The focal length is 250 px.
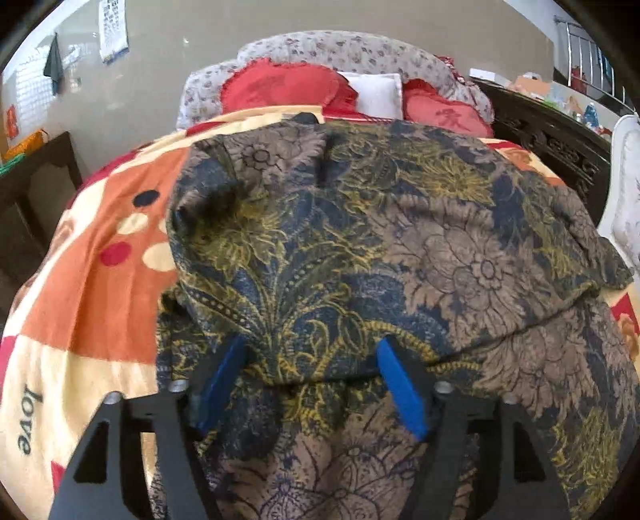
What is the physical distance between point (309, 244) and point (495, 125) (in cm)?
142.2

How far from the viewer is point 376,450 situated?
8.4 centimetres

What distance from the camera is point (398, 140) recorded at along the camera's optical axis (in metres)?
0.234

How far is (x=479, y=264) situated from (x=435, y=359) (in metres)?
0.092

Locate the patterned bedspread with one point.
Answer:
(96, 288)

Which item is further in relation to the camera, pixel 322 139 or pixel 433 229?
pixel 322 139

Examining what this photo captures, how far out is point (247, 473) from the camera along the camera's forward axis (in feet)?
0.241

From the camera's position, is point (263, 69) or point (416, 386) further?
point (263, 69)

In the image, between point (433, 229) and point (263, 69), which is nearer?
point (433, 229)

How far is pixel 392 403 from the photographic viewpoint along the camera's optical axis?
9.8 centimetres

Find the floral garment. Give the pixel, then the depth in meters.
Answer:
(360, 248), 0.159 meters

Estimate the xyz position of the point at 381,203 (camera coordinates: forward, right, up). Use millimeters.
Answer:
(185, 58, 56)

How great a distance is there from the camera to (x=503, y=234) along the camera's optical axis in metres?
0.167

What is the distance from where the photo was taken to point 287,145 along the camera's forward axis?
8.48 inches

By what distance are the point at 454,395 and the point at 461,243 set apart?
138 millimetres

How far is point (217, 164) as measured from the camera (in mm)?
173

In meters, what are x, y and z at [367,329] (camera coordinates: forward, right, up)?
(0.123, 0.030, -0.029)

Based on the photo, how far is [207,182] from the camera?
164 mm

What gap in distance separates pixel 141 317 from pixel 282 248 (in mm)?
104
